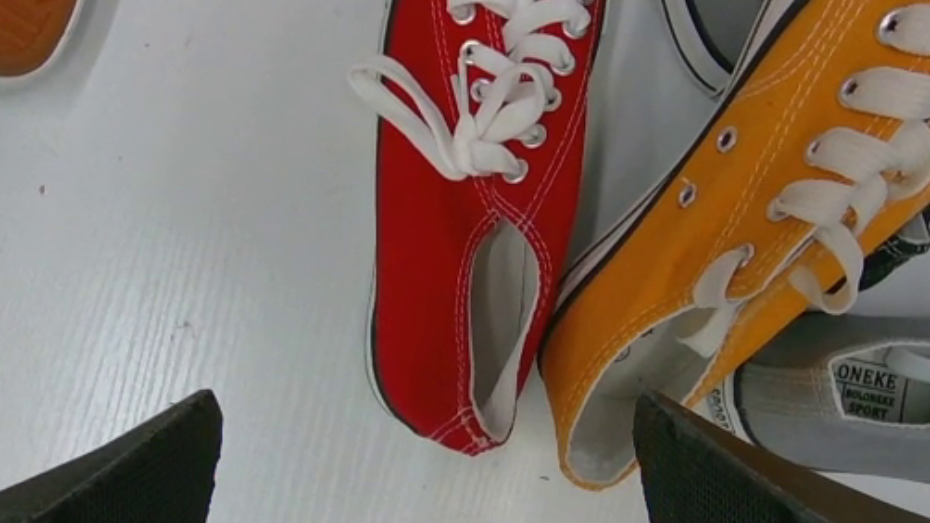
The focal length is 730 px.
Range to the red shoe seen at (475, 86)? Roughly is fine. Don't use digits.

eleven inches

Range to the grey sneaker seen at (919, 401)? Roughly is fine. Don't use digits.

twelve inches

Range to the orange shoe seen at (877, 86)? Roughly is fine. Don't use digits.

seven inches

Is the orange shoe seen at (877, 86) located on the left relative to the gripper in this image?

no

